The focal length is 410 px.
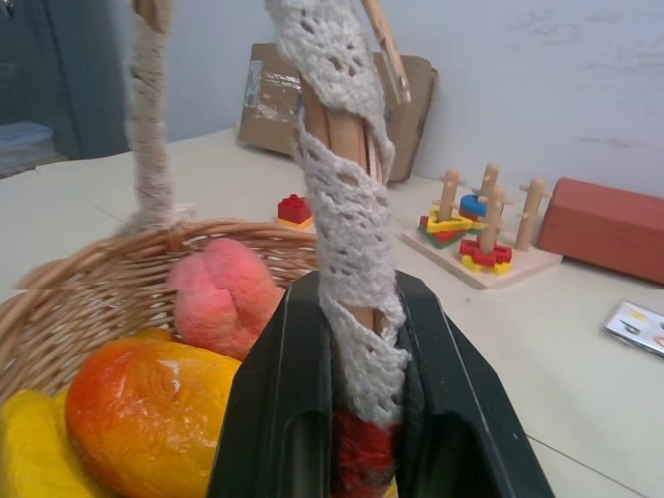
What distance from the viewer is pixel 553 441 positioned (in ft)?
0.825

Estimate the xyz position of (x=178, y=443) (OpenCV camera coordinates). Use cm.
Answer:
(-5.6, 7.5, 15.6)

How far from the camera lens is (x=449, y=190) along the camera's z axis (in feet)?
1.497

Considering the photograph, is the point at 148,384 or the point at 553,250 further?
the point at 553,250

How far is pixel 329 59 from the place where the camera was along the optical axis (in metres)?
0.062

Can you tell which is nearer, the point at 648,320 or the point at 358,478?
the point at 358,478

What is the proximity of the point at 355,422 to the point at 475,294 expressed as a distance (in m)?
0.375

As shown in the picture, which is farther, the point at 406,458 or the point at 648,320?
the point at 648,320

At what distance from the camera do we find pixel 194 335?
212 millimetres

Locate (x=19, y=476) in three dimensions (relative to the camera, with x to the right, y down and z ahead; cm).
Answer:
(-10.8, 8.2, 14.4)

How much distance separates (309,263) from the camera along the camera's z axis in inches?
10.42

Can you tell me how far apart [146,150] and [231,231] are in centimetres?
7.0

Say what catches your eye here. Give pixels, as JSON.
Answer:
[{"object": "lace-wrapped stem", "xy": [354, 240]}]

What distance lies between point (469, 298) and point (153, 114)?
1.061 ft

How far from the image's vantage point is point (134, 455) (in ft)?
0.503

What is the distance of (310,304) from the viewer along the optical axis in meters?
0.071

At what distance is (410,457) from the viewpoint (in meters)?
0.060

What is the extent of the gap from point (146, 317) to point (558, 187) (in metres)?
0.496
